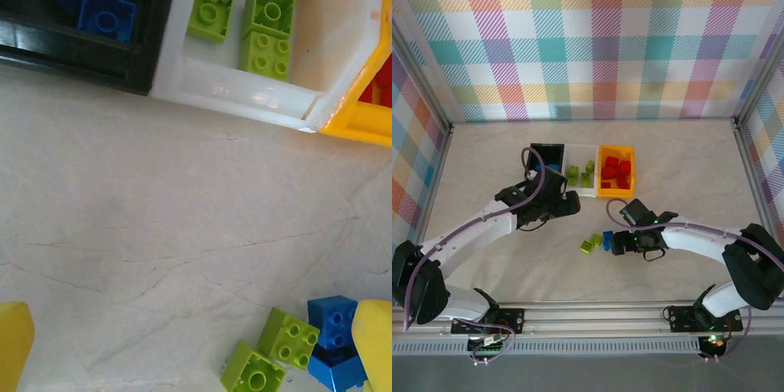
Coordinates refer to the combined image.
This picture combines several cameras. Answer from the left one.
- would the loose bricks located at x=289, y=336 be more than 2cm across
Reply YES or NO.
- YES
- At what distance from the camera does the loose bricks located at x=289, y=336 appear?
- approx. 22cm
